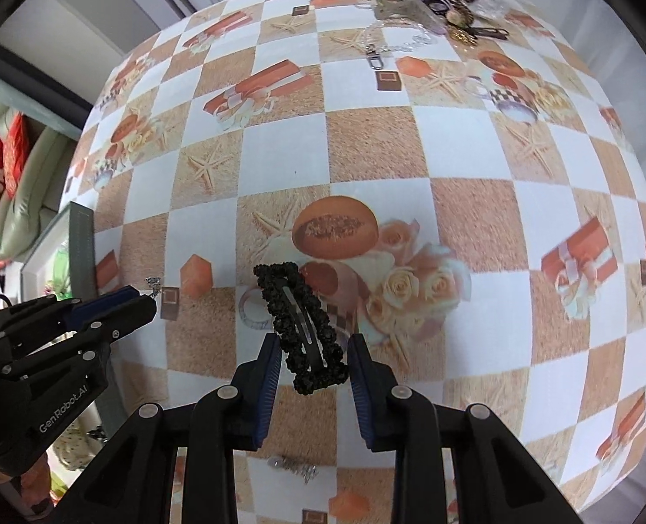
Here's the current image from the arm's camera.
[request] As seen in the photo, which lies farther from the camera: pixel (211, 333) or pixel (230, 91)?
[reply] pixel (230, 91)
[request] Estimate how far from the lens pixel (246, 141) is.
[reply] around 193mm
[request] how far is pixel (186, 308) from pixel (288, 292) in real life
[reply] around 100mm
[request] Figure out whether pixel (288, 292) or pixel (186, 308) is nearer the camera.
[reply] pixel (288, 292)
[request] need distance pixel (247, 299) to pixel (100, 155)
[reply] around 304mm
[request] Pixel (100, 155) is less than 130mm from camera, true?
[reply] no
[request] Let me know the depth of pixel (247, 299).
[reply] around 172mm
